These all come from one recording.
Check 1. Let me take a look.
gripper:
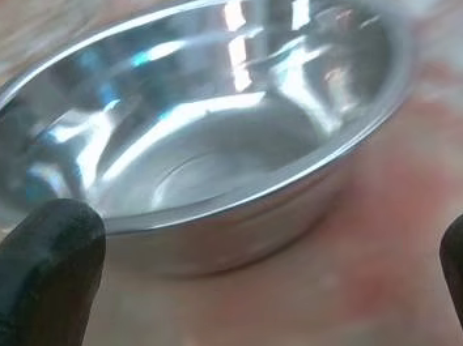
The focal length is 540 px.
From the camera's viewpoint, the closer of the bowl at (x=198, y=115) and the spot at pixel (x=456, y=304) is the spot at pixel (x=456, y=304).
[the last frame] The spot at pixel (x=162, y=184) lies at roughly 18.1 cm from the camera.
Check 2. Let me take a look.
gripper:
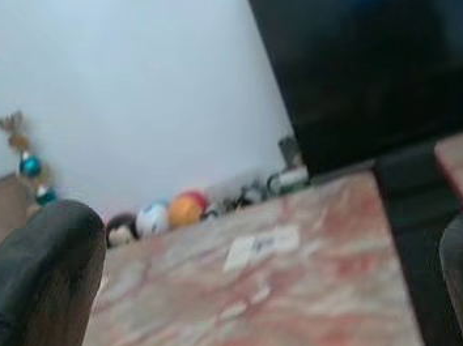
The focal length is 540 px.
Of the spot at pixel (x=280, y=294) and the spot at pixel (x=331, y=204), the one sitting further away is the spot at pixel (x=331, y=204).
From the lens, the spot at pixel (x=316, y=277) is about 53.2 cm away.
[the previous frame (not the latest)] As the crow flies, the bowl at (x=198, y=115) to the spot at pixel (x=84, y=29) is 19.3 cm.
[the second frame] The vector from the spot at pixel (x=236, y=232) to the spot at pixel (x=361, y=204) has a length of 18.6 cm.
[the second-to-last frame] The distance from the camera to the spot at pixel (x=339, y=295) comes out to 13.0 cm.
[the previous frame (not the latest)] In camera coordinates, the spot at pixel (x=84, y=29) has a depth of 35.4 cm.
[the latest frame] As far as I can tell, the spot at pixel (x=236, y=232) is 76.6 cm from the camera.
